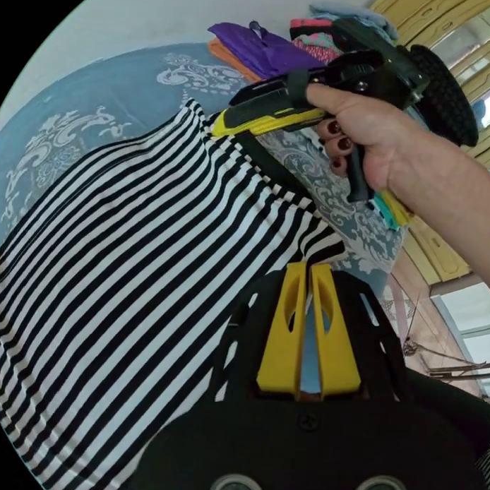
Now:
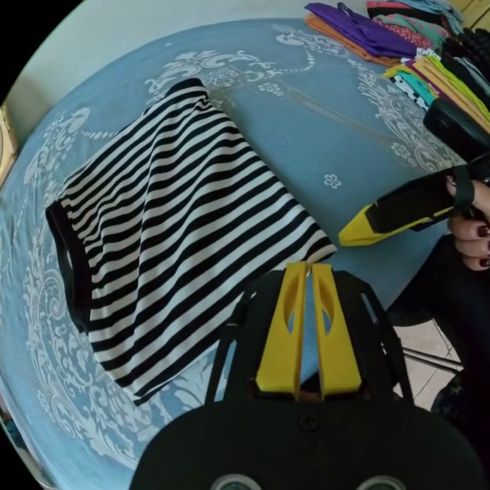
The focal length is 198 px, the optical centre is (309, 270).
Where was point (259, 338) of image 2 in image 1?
on the gripper
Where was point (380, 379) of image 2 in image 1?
on the gripper
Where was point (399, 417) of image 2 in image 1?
on the gripper
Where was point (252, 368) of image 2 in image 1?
on the gripper
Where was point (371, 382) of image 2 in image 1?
on the gripper
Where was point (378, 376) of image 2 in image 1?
on the gripper
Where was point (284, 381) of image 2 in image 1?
on the gripper
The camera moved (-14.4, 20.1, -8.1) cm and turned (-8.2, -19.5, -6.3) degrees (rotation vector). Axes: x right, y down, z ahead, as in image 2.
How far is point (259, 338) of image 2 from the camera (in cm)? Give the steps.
Same point in image 1: it moves with the camera, so can't triangulate
Depth by eye ≈ 7.6 cm
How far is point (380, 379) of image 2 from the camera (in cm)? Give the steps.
Same point in image 1: it moves with the camera, so can't triangulate
Depth by eye ≈ 6.2 cm
